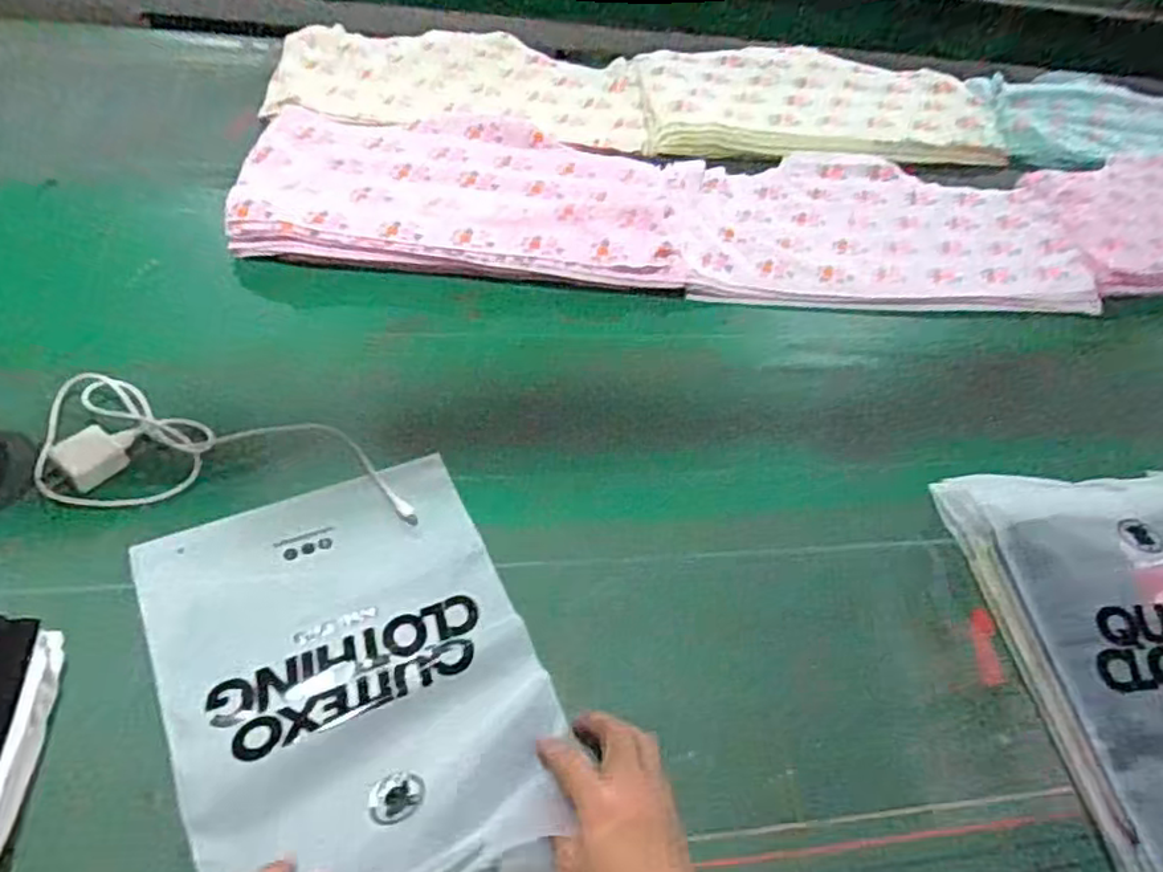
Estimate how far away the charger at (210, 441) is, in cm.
65.0
